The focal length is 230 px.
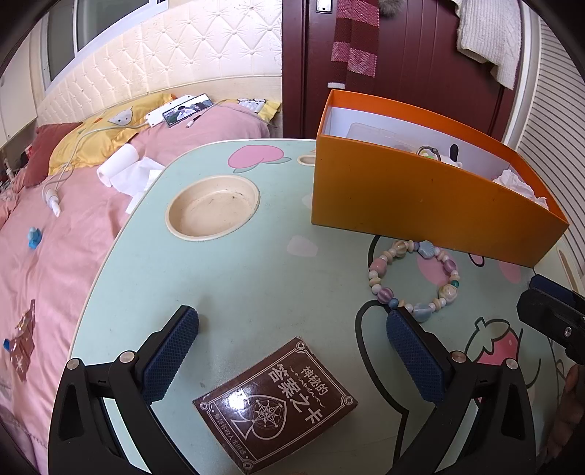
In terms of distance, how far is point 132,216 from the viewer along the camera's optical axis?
0.170 m

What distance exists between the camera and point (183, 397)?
8.4 cm

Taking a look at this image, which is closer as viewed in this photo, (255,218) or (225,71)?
(255,218)

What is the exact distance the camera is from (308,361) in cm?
8.2

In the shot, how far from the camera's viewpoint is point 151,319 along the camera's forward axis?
0.363 ft

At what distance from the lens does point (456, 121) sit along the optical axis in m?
0.158

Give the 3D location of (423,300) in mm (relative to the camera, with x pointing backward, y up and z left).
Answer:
(-119, -35, -82)

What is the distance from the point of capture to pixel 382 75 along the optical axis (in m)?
0.489

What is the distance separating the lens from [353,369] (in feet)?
0.316

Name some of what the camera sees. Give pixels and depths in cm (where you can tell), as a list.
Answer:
- phone [187, 108]: 55.2 cm
- pastel bead bracelet [415, 278]
- pink cover [55, 256]
- tissue roll [117, 164]: 36.8 cm
- pale green table [227, 278]: 13.1 cm
- orange box [413, 205]: 12.1 cm

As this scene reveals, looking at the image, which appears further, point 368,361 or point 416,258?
point 416,258

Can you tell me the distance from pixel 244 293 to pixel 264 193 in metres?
0.092

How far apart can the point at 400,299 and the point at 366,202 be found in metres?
0.063

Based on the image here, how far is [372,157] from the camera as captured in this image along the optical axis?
0.107 m

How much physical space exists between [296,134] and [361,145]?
26.49 inches

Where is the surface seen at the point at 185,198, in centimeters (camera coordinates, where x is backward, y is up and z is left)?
(-19.0, 4.3, 9.7)

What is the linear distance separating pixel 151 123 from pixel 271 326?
74.1cm
